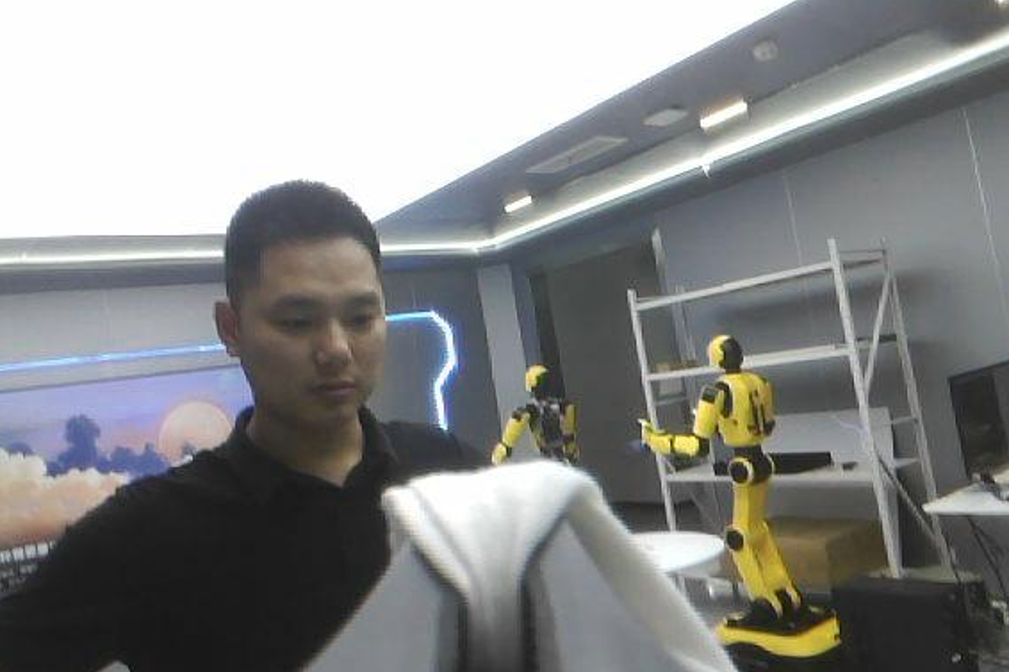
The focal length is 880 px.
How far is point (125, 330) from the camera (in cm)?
582.5
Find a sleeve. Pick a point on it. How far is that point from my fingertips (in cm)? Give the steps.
Where the fingertips would meet: at (501, 551), depth ≈ 12.0 cm
Sleeve: at (59, 630), depth ≈ 90.4 cm
Ahead = object depth - fingertip depth = 90.4 - 12.0 = 78.4 cm
Right of the fingertips ≈ -43.8 cm
Down from the fingertips ≈ 28.4 cm
Straight-line distance = √(ahead² + right² + down²) = √(78.4² + (-43.8)² + 28.4²) = 94.2 cm
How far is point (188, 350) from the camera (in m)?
6.007
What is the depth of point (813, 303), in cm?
552.4
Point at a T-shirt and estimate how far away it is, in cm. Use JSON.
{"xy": [209, 578], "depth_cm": 92.3}
